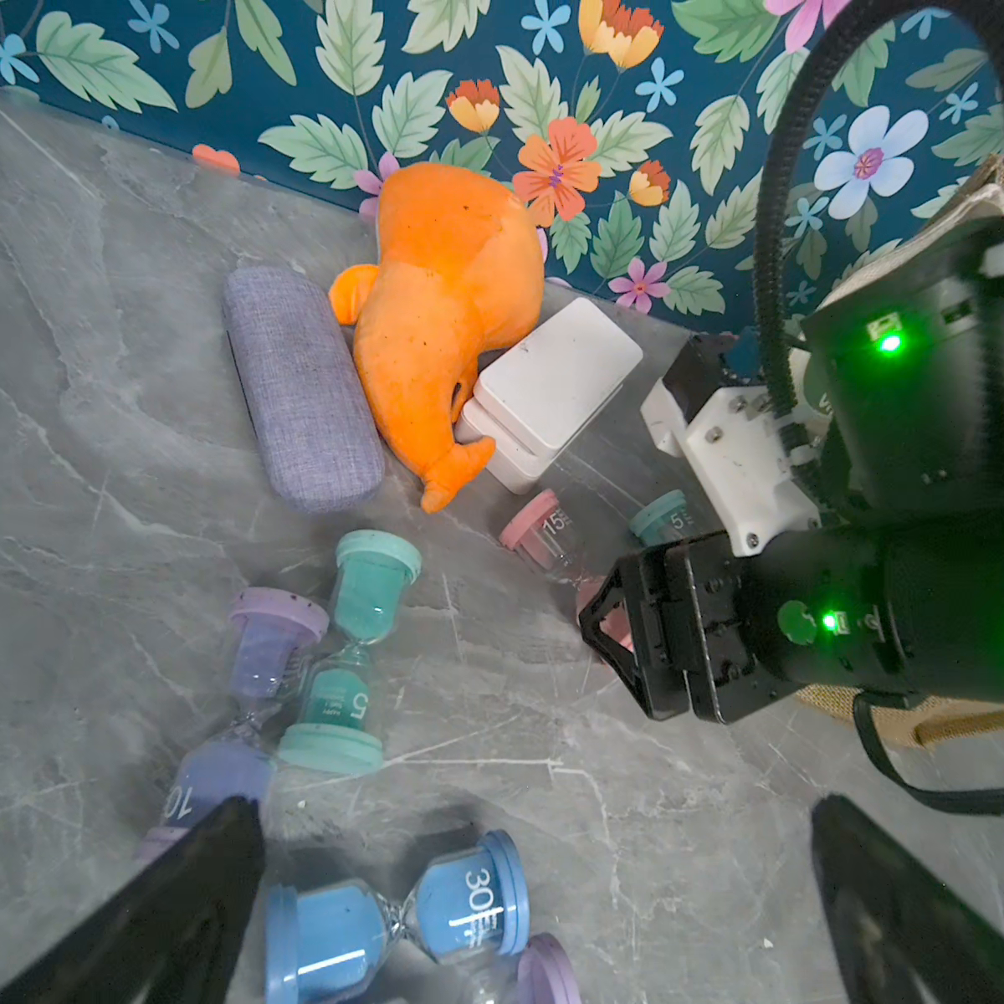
<question>Please give distance of the white box at pixel (552, 384) from the grey fabric case at pixel (300, 391).</question>
<answer>0.150 m.</answer>
<question>For my lab report, what is the width of the grey fabric case?</question>
<answer>0.060 m.</answer>
<question>Guess how far the grey fabric case is from the lens.</question>
<answer>0.301 m.</answer>
<question>In this image, which is closer: the blue hourglass or the white box?</question>
<answer>The blue hourglass.</answer>
